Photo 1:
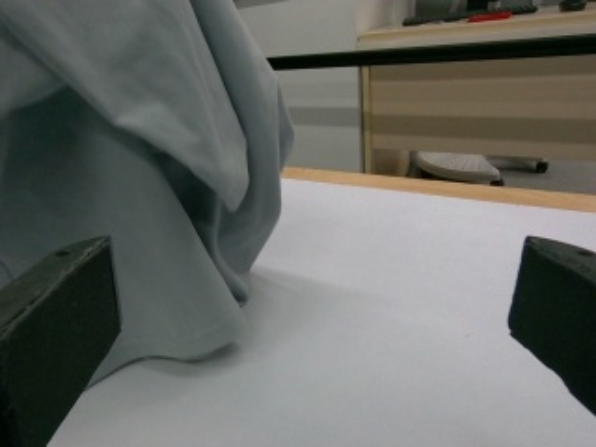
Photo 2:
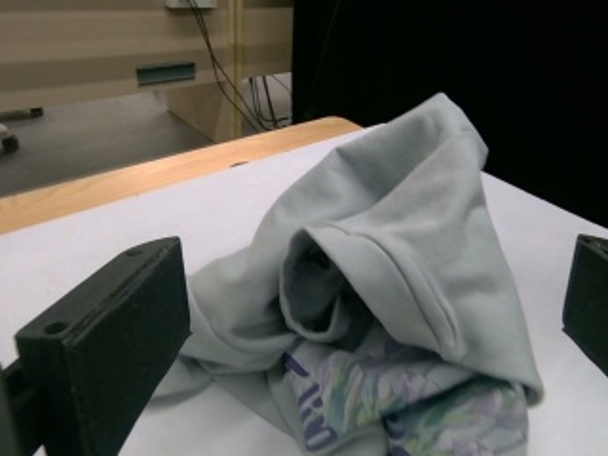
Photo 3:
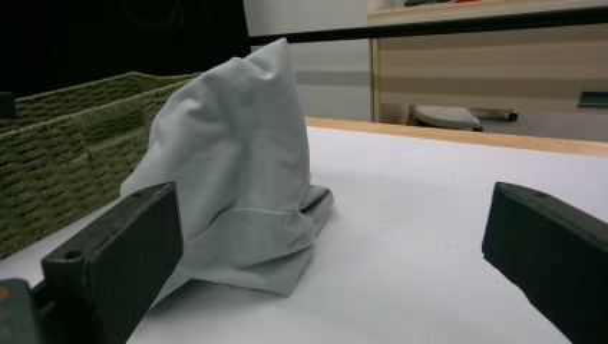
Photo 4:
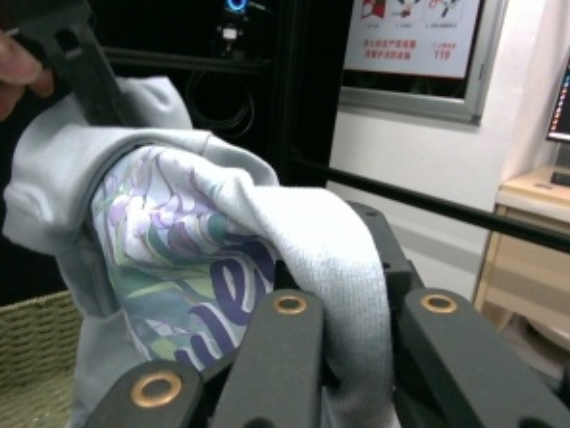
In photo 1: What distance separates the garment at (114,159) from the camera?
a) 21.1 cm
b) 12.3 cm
a

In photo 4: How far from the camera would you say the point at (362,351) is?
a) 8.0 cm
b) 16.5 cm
a

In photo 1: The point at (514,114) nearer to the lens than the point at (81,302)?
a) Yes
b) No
b

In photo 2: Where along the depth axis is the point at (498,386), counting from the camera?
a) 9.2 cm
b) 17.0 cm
b

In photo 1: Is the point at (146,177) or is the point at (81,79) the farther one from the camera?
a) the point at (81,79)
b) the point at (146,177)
b

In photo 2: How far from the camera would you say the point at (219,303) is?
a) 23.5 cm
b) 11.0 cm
a

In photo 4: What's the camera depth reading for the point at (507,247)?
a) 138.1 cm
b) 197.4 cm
a

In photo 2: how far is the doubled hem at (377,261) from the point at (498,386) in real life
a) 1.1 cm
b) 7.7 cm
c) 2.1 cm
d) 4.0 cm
b

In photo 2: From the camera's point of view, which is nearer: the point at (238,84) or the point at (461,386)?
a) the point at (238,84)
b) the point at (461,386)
b

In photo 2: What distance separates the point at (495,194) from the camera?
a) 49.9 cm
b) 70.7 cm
a

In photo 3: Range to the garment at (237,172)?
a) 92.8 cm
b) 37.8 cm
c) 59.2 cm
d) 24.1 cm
d

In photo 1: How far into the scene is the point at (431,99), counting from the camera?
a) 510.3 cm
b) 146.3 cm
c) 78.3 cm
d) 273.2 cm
b

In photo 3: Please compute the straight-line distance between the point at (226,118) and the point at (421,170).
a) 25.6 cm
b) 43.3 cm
a

